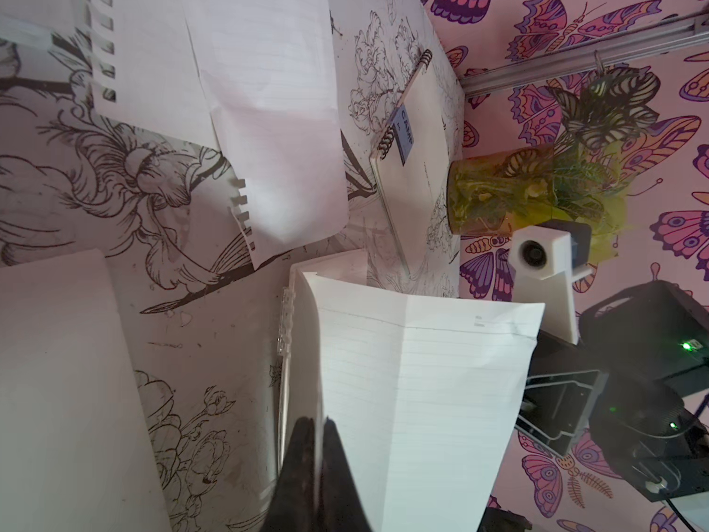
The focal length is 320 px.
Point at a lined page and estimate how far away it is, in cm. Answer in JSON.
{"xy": [467, 340], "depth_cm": 18.4}
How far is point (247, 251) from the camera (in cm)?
20.0
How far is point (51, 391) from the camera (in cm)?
12.1
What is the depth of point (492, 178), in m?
0.58
